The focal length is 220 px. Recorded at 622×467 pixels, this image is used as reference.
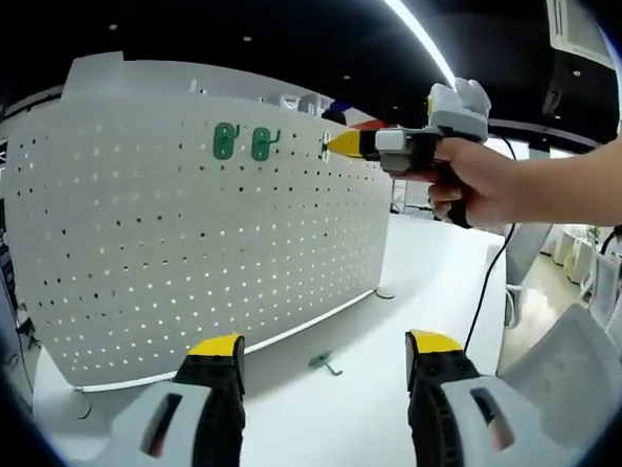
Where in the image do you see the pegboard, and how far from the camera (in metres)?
(174, 239), 0.219 metres

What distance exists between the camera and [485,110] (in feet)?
0.501

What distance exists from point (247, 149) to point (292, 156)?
0.232ft

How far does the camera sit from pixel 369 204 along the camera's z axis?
45.0 cm

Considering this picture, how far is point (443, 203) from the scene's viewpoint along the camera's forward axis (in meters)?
0.216

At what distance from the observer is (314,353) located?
332mm

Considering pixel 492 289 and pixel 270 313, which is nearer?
pixel 270 313

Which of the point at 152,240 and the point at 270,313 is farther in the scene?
the point at 270,313

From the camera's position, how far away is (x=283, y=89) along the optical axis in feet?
9.004

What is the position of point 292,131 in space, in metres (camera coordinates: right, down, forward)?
(-0.027, -0.144, 0.289)

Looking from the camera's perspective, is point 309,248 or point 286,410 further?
point 309,248

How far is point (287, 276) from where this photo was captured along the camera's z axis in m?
0.345

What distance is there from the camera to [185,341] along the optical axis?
0.244 m

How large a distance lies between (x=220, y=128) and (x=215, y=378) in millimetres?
247

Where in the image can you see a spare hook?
(321,361)

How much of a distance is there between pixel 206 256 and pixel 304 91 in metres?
3.536

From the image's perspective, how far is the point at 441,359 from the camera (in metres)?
0.071

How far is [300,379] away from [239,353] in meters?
0.237

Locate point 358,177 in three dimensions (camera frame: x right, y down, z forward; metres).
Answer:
(0.091, -0.108, 0.409)

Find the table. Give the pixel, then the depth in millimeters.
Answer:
(425,281), 602 millimeters
